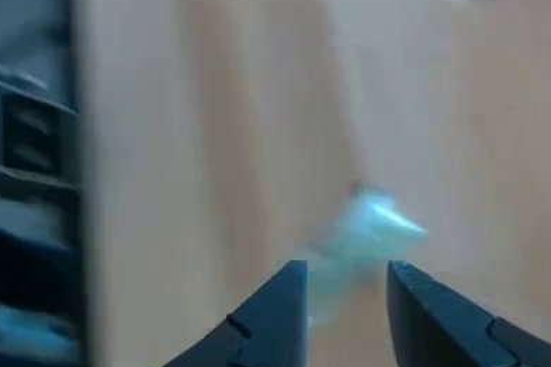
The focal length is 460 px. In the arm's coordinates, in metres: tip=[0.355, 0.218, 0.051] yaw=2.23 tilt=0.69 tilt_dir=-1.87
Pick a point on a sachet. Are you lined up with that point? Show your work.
Sachet: at (361, 231)
Going straight down, the gripper lands at: (413, 287)
Offset right in the image: about -0.016 m
Offset up in the image: about 0.020 m
Image right, in the arm's axes = (cos(yaw), sin(yaw)) = (cos(2.23), sin(2.23)) = (-0.612, 0.790)
Image up, in the arm's axes = (-sin(yaw), cos(yaw)) = (-0.790, -0.612)
Move = offset right * image right + offset up * image up = -0.016 * (-0.612, 0.790) + 0.020 * (-0.790, -0.612) = (-0.006, -0.025) m
Goal = tip + move = (0.355, 0.218) + (-0.006, -0.025) = (0.349, 0.193) m
Distance to move = sqrt((-0.006)^2 + (-0.025)^2) = 0.026 m
Lined up (within 0.02 m)? 0.026 >= 0.02, so no
